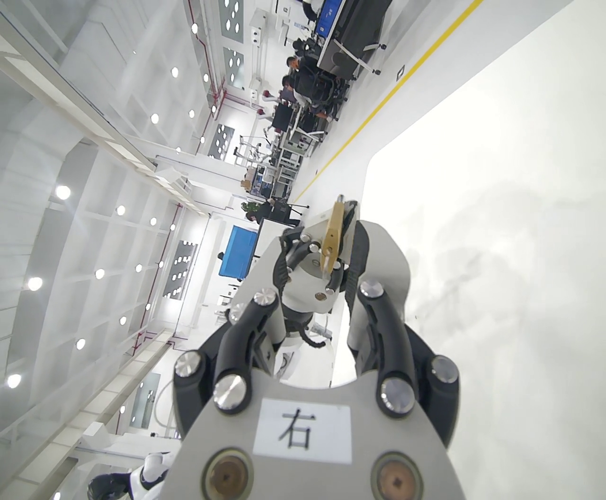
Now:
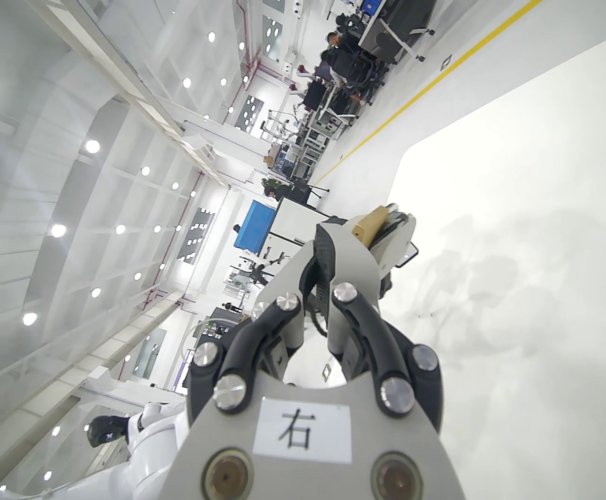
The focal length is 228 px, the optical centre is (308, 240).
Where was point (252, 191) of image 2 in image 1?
[233, 217]
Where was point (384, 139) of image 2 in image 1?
[354, 151]
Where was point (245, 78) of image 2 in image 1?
[213, 108]
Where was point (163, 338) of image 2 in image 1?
[158, 383]
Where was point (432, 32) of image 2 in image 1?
[383, 46]
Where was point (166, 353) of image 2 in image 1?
[163, 399]
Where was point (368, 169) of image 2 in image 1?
[343, 180]
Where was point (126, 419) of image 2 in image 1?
[127, 475]
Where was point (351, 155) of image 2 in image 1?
[325, 169]
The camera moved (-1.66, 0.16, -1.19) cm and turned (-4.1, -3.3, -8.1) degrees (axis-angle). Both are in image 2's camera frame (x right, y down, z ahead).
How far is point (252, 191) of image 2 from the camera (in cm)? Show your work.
Same point in image 1: (233, 217)
Lens distortion: small
With the camera's turn undone = (233, 217) rotated by (4.1, 3.3, 8.1) degrees = (252, 192)
Disparity in y = 192 − 191 = 1 px, too small to triangulate
Depth by eye ≈ 632.7 cm
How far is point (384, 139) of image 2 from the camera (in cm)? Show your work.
Same point in image 1: (354, 151)
Lens distortion: small
With the camera's turn undone = (354, 151) rotated by (4.1, 3.3, 8.1) degrees = (383, 139)
Disparity in x = 383 − 384 = -1 px, too small to triangulate
Depth by eye ≈ 271.9 cm
